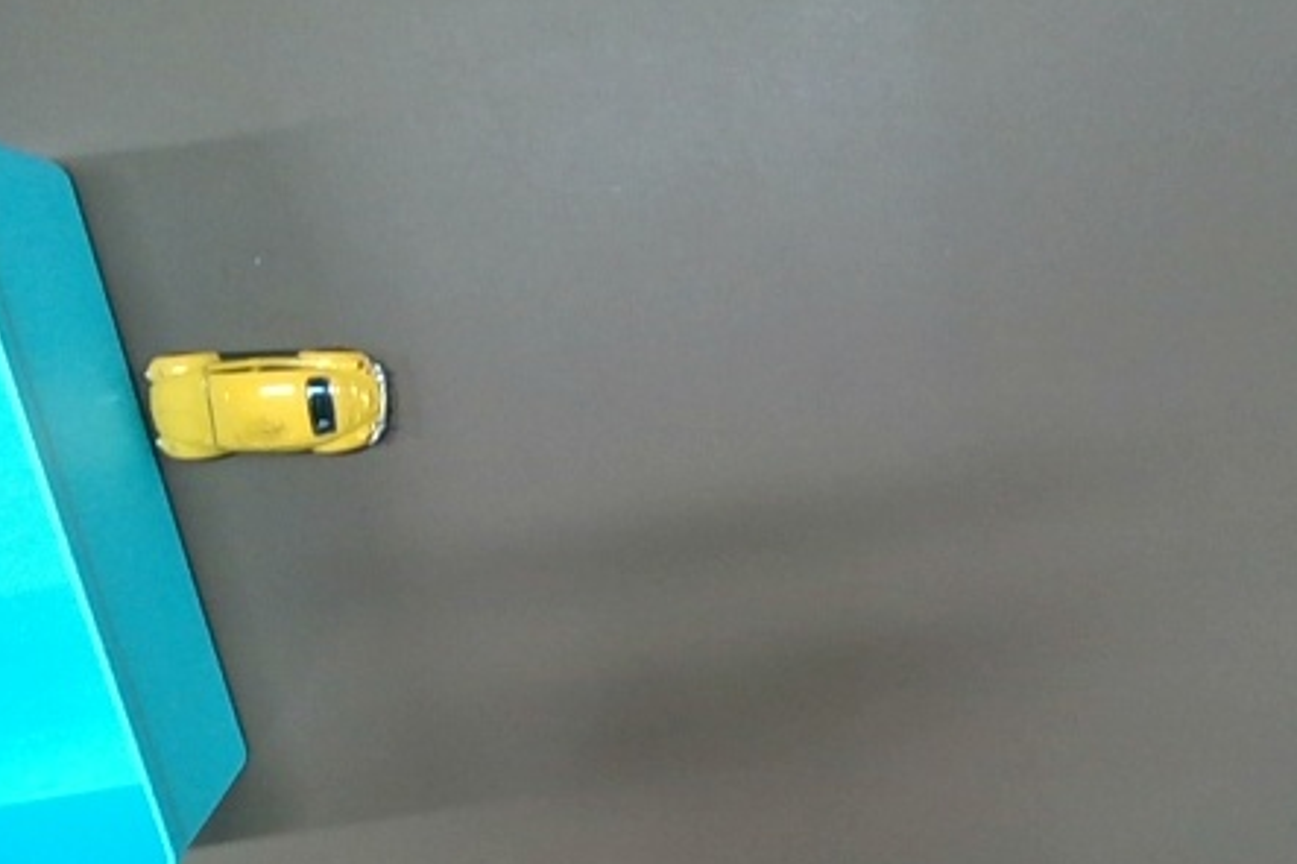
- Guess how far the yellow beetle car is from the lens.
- 19.7 inches
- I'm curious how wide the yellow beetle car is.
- 1.7 inches
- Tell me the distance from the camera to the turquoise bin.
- 22.6 inches
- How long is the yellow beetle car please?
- 4.2 inches
